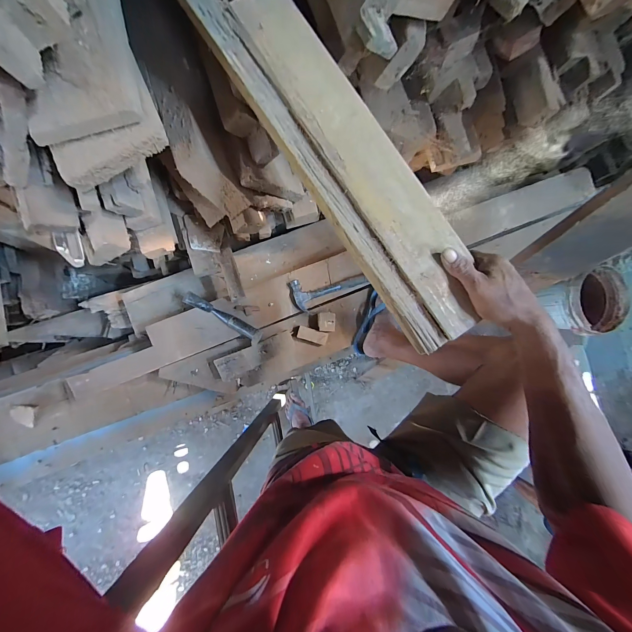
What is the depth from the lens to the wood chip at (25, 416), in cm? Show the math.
Edges: (9, 414), (36, 414)
Physical size across the view ≈ 7.7 cm
Size in the image = 36 - 9 = 27 px
Focal length ≈ 280 px
Distance = focal length · physical size / size in the image = 280 · 7.7 / 27 = 79.9 cm
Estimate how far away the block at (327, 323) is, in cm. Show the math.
Edges: (326, 312), (326, 332)
Physical size across the view ≈ 6.1 cm
Size in the image = 332 - 312 = 20 px
Distance = focal length · physical size / size in the image = 280 · 6.1 / 20 = 85.4 cm
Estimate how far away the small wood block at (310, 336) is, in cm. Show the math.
Edges: (297, 331), (327, 340)
Physical size across the view ≈ 9.2 cm
Size in the image = √((327 - 297)² + (340 - 331)²) = 31 px
Distance = focal length · physical size / size in the image = 280 · 9.2 / 31 = 83.1 cm
